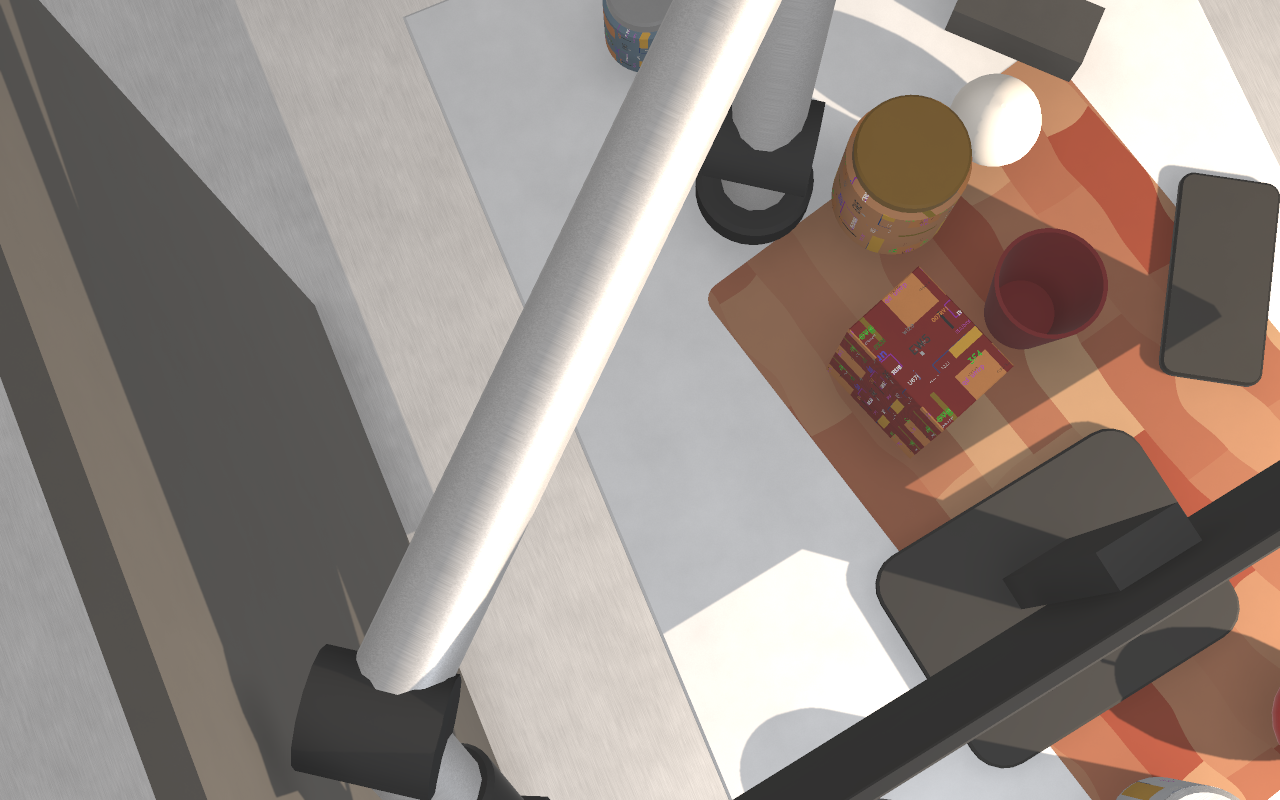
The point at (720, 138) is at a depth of 1.17 m.
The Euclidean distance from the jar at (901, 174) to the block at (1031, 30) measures 0.19 m.
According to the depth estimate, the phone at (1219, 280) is 1.30 m from the camera.
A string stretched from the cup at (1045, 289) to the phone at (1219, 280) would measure 0.13 m.
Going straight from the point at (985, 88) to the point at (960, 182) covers 0.11 m.
